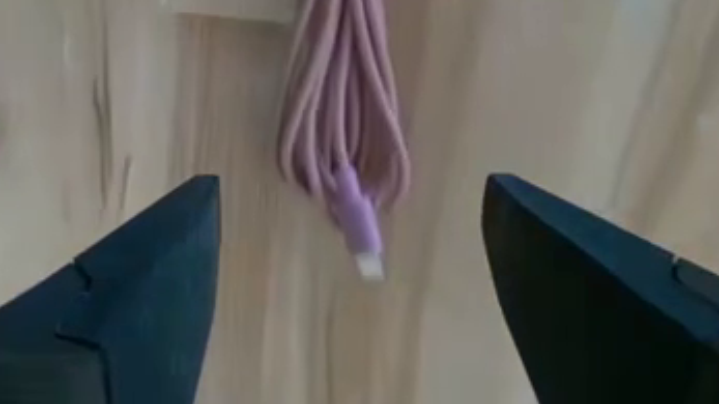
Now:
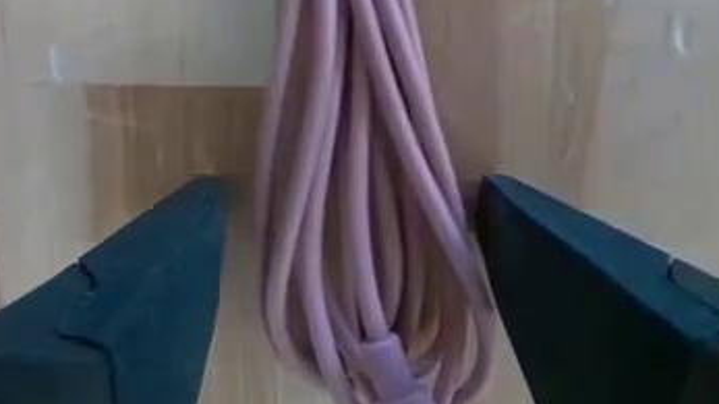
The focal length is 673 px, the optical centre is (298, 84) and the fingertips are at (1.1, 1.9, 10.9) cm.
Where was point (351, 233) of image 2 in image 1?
[332, 111]
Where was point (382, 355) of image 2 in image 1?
[346, 184]
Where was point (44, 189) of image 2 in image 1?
[147, 74]
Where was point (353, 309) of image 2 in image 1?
[329, 154]
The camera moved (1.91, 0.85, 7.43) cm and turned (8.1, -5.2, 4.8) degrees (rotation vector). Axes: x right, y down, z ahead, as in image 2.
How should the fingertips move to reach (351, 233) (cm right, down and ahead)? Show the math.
Match in image 1: (332, 111)
Lens distortion: small
With the camera's turn undone = (332, 111) rotated by (-8.1, 5.2, -4.8) degrees = (401, 202)
Shift in x = 401 − 351 = 50 px
Pixels from centre = 401 − 298 = 103 px
Depth = (focal length × move right − pixels from centre × move ahead) ÷ shift = (673 × 1.91 − 103 × 7.43) ÷ 50 = (1285.43 − 765.29) ÷ 50 = 520.14 ÷ 50 = 10.4 cm
Right of the camera = (x − centre x) × depth ÷ focal length = (351 − 298) × 10.4 ÷ 673 = 0.8 cm
Down from the camera = (y − centre y) × depth ÷ focal length = (233 − 84) × 10.4 ÷ 673 = 2.3 cm
From the fingertips = (right, down, depth) − fingertips = (0.8, 2.3, 10.4) − (1.1, 1.9, 10.9) = (-0.3, 0.4, -0.5) cm
Between the fingers? yes
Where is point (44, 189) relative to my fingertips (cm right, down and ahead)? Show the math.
Match in image 1: (147, 74)
Lens distortion: small
With the camera's turn undone = (147, 74) rotated by (-8.1, 5.2, -4.8) degrees = (213, 179)
Shift in x = 213 − 44 = 169 px
Pixels from centre = 213 − 298 = -85 px
Depth = (focal length × move right − pixels from centre × move ahead) ÷ shift = (673 × 1.91 − (-85) × 7.43) ÷ 169 = (1285.43 − (-631.55)) ÷ 169 = 1916.98 ÷ 169 = 11.3 cm
Right of the camera = (x − centre x) × depth ÷ focal length = (44 − 298) × 11.3 ÷ 673 = -4.3 cm
Down from the camera = (y − centre y) × depth ÷ focal length = (189 − 84) × 11.3 ÷ 673 = 1.8 cm
From the fingertips = (right, down, depth) − fingertips = (-4.3, 1.8, 11.3) − (1.1, 1.9, 10.9) = (-5.4, -0.1, 0.4) cm
Between the fingers? no
